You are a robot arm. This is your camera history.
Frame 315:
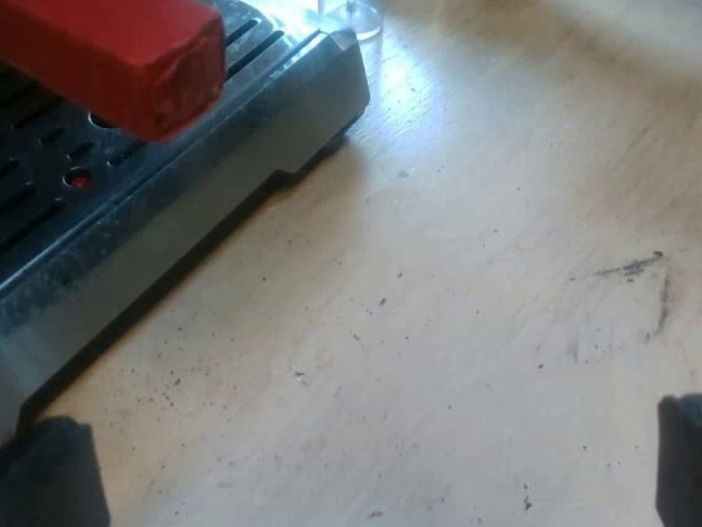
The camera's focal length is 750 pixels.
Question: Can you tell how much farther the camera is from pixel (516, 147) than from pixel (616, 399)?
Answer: 102 mm

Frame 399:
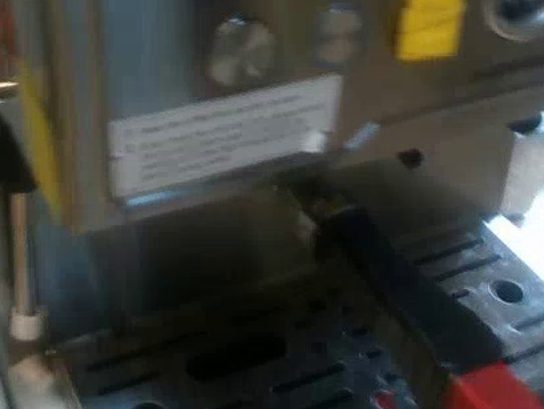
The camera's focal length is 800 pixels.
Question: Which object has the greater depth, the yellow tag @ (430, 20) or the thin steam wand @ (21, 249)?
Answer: the thin steam wand

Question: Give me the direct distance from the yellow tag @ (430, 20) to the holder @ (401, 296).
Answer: 83 mm

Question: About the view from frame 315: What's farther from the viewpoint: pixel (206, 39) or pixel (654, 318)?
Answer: pixel (654, 318)

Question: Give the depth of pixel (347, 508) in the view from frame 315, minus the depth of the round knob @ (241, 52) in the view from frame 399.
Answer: 67 mm

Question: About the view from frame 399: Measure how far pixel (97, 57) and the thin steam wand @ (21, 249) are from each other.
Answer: 176 mm

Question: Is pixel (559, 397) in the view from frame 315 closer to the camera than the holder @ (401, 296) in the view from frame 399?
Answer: no

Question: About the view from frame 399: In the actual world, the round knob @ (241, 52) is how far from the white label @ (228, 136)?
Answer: 25 mm

